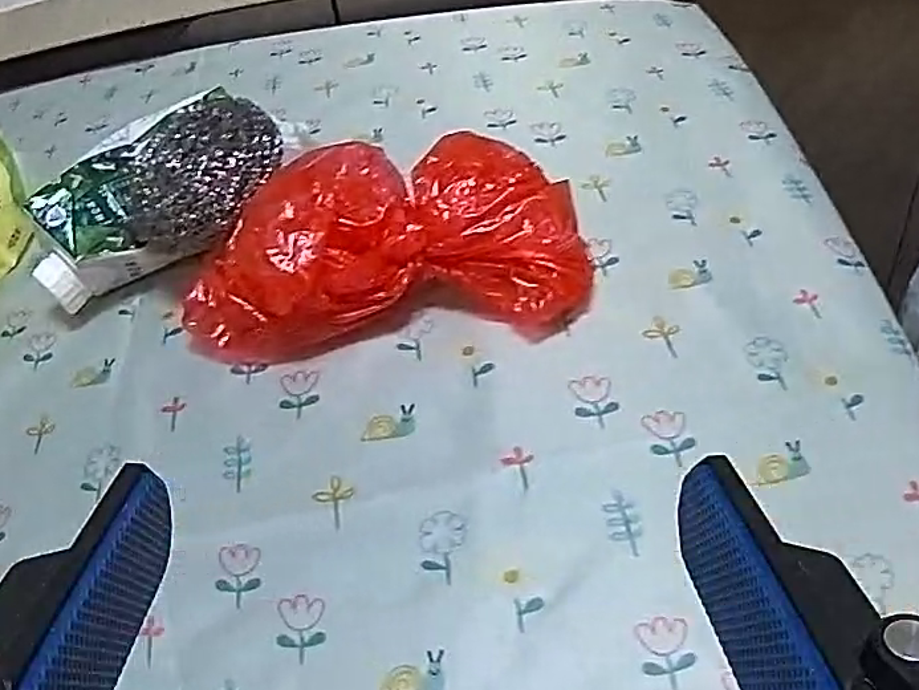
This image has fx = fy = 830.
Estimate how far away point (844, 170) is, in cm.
66.5
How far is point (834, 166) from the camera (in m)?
0.662
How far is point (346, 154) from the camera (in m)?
0.317
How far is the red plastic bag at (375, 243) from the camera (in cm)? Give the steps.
Actual size ~ 14.4 cm
Opposite edges: (207, 263), (576, 221)
Size in pixels = sqrt((576 - 207)**2 + (263 - 221)**2) = 371 px
Distance from the camera = focal length * actual size / size in pixels = 830 * 14.4 / 371 = 32.2 cm
